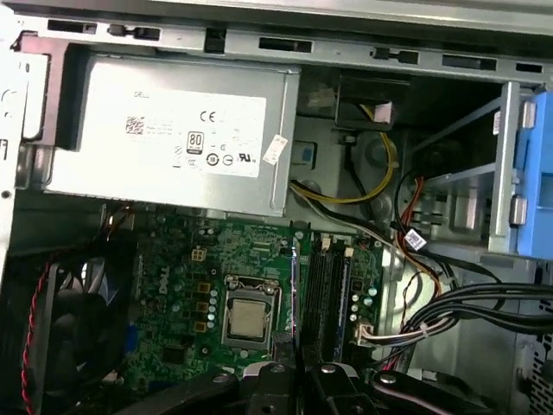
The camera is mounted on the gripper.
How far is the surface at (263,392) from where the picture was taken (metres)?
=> Relative to the camera, the surface at (263,392) sits at a depth of 0.093 meters.
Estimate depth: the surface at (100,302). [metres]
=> The surface at (100,302) appears at a camera distance of 0.236 meters.
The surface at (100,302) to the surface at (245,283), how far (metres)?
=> The distance of the surface at (100,302) from the surface at (245,283) is about 0.125 meters.
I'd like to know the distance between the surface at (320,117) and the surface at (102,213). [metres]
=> From the surface at (320,117) to the surface at (102,213) it is 0.213 meters.
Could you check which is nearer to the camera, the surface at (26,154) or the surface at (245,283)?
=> For the surface at (26,154) versus the surface at (245,283), closer to the camera is the surface at (26,154).
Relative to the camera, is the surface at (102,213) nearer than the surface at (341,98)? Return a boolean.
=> False
